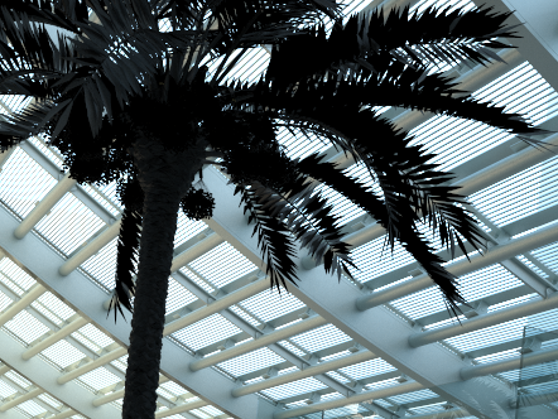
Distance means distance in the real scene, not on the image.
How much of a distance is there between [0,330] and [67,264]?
6.65m

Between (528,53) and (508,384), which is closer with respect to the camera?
(508,384)

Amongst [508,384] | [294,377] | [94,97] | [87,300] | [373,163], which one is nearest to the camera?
[508,384]

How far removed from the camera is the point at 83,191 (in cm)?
1721

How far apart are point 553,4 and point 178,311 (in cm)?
1112

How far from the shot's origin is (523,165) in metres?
11.1

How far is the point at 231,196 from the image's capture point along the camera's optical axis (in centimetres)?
1475

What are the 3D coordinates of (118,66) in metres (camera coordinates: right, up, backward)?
(-0.87, 0.74, -6.46)

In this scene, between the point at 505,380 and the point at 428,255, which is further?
the point at 428,255

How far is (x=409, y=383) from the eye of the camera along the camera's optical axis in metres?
16.8

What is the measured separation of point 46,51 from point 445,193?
309cm

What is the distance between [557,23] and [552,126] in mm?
1766

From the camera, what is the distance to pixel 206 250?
16.1 meters

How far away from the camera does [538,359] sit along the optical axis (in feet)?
16.5

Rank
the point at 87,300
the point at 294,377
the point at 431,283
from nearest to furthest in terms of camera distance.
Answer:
the point at 431,283 < the point at 294,377 < the point at 87,300

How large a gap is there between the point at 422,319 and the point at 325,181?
23.4 ft

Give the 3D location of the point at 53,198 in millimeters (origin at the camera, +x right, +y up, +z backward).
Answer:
(-3428, 135, -17526)

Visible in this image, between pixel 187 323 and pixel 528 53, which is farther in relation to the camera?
pixel 187 323

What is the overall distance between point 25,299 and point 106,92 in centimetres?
1620

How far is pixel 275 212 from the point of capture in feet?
32.2

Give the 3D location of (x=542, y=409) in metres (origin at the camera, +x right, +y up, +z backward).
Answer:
(1.21, -0.89, -4.99)

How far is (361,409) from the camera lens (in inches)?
284

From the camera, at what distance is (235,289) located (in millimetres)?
17553
